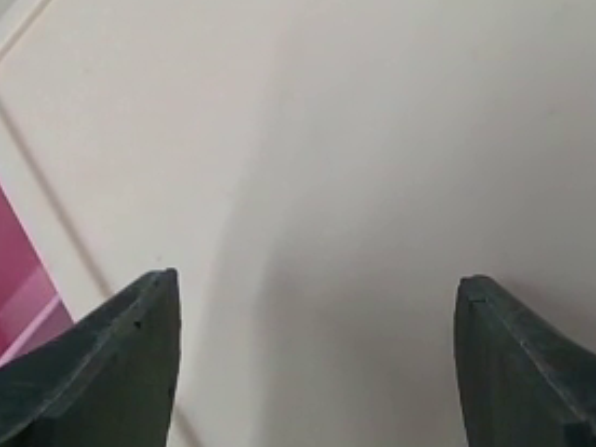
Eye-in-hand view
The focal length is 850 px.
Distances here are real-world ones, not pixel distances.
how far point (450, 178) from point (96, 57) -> It's about 10.1 centimetres.
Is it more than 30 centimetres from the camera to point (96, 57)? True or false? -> false
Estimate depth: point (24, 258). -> 30.5 centimetres from the camera.
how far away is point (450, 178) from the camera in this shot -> The camera is 15.6 centimetres from point (450, 178).
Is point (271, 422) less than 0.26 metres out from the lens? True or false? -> true
